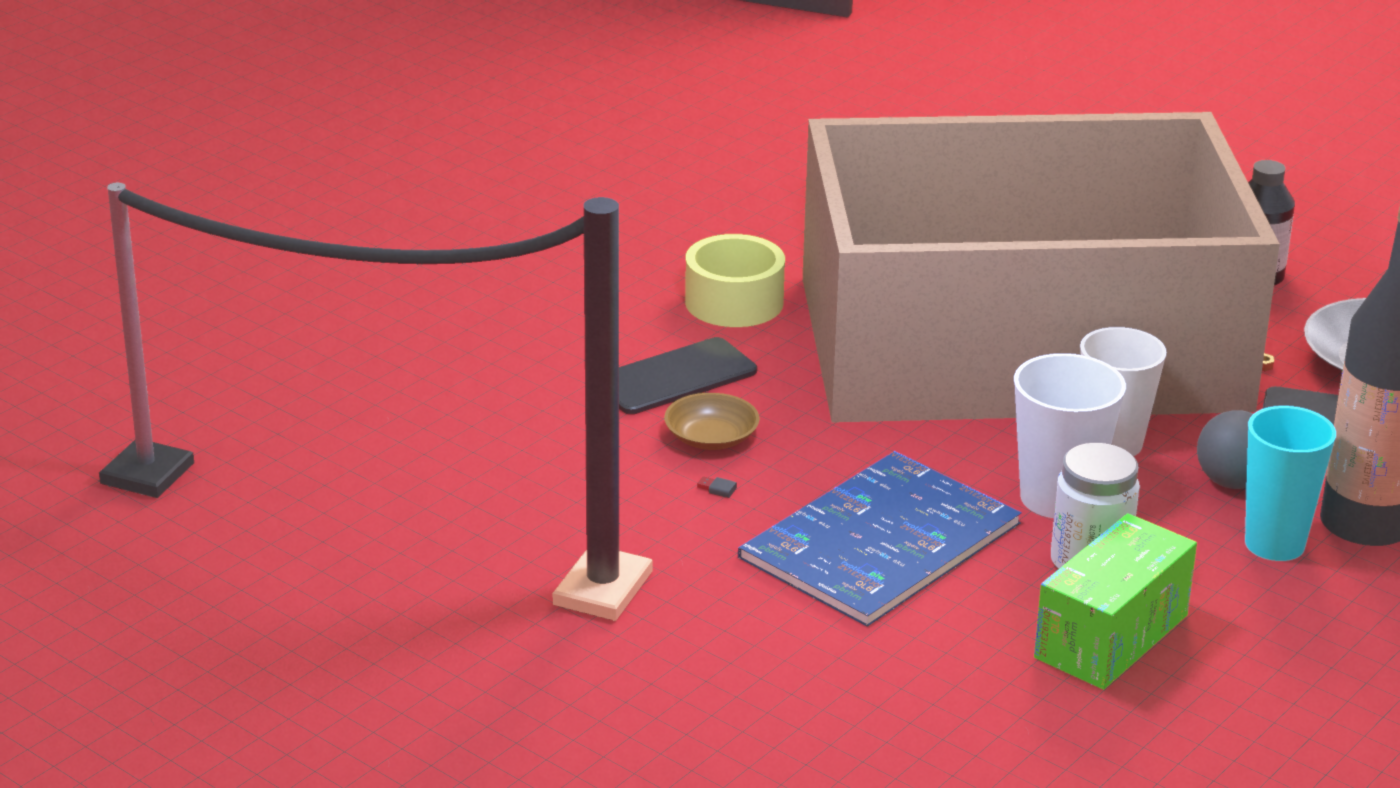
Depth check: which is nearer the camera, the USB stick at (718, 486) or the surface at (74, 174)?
The USB stick at (718, 486) is closer.
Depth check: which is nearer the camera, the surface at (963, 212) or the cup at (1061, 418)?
The cup at (1061, 418) is closer.
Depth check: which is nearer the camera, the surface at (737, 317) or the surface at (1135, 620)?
The surface at (1135, 620) is closer.
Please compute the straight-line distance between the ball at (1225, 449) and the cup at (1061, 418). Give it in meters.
0.16m or so.
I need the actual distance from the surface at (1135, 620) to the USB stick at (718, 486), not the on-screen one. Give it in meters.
My estimate is 0.40m.
